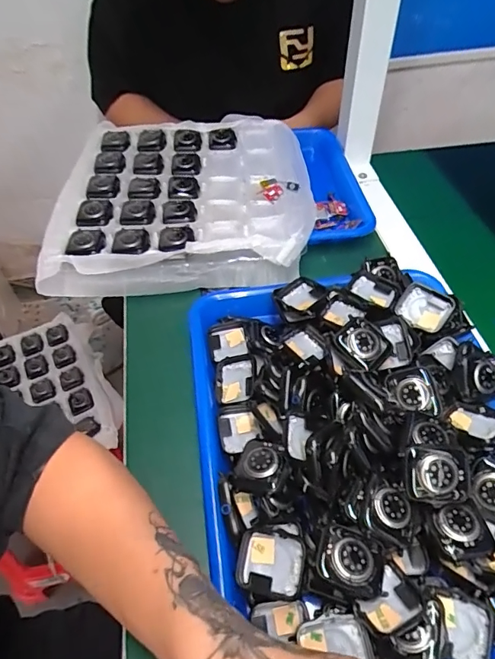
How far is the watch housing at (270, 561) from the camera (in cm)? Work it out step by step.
Edge pixels: (236, 565), (304, 565)
True span ≈ 4.3 cm
Apparent span = 304 - 236 = 68 px
Focal length ≈ 450 px
Distance from the camera = focal length * true span / apparent span = 450 * 4.3 / 68 = 28.5 cm
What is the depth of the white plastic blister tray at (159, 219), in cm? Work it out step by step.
Edge pixels: (47, 222), (316, 211)
True span ≈ 33.5 cm
Apparent span = sqrt((316 - 47)^2 + (222 - 211)^2) = 269 px
Distance from the camera = focal length * true span / apparent span = 450 * 33.5 / 269 = 56.0 cm
